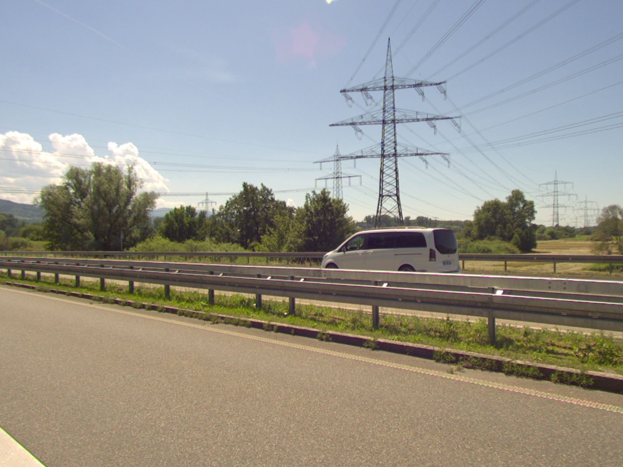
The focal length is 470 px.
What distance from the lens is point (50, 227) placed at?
262 feet

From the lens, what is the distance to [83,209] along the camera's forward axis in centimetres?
7150

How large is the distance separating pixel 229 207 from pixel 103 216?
18.5m

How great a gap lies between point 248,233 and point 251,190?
6562 millimetres

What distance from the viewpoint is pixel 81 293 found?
46.3 ft

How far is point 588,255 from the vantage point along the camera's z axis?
17.6 m

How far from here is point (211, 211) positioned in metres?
74.6

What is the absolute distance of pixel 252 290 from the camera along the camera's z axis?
9.31 metres

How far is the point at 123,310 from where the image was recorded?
36.3 feet

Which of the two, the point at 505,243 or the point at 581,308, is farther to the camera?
the point at 505,243

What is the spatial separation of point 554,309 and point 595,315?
44 cm

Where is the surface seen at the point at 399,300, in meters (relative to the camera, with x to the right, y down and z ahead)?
(1.34, 0.98, 6.99)

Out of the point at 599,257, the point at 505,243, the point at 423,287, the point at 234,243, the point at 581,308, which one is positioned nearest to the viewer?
the point at 581,308

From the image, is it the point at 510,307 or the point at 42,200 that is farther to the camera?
the point at 42,200

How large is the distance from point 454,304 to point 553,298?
128cm

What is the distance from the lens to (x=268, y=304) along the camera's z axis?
10363mm

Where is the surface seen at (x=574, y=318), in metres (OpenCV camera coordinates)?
(3.08, 0.98, 5.35)

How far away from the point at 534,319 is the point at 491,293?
0.76m

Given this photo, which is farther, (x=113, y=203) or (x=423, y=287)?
(x=113, y=203)

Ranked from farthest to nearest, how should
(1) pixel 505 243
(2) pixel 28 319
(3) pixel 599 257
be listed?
(3) pixel 599 257 → (1) pixel 505 243 → (2) pixel 28 319

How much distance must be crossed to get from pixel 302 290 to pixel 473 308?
3252 mm

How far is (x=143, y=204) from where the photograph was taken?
77647mm

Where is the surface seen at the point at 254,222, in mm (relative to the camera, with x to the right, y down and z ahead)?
(-8837, -1713, 73652)
